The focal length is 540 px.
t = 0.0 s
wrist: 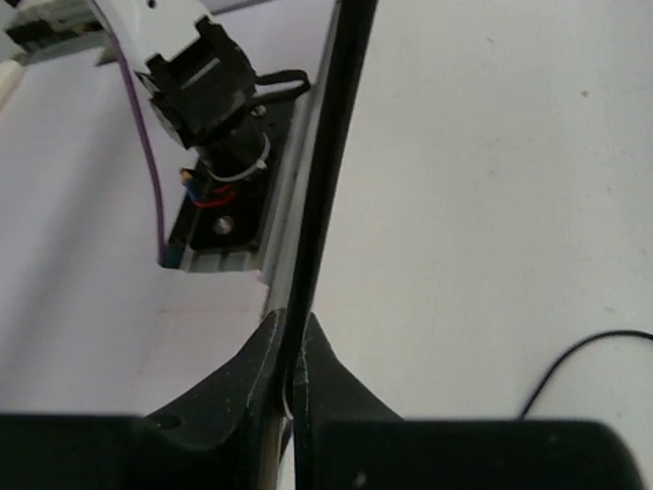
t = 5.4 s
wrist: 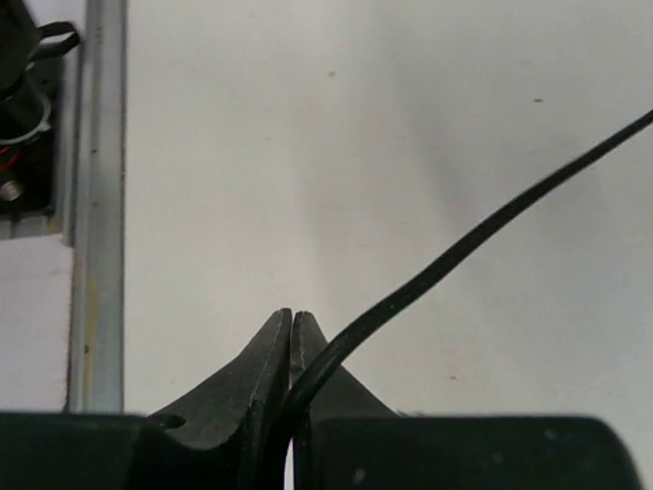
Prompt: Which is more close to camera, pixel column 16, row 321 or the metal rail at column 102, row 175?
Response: Pixel column 16, row 321

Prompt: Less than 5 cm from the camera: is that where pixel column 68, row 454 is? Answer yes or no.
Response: Yes

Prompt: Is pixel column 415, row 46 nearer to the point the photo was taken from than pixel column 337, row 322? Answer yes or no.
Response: No

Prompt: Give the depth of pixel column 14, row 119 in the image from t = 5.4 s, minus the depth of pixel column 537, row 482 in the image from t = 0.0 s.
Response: 42.4 cm

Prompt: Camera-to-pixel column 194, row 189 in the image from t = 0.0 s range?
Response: 50.8 cm

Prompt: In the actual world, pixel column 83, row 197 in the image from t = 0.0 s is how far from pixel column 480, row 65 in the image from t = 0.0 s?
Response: 44.6 cm

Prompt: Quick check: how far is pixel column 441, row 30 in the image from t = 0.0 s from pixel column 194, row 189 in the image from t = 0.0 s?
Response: 29.7 cm

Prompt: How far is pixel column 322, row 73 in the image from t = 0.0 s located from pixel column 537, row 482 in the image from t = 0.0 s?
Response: 59.1 cm

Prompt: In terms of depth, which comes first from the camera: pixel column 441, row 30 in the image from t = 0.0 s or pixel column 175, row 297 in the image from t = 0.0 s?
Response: Pixel column 175, row 297 in the image from t = 0.0 s

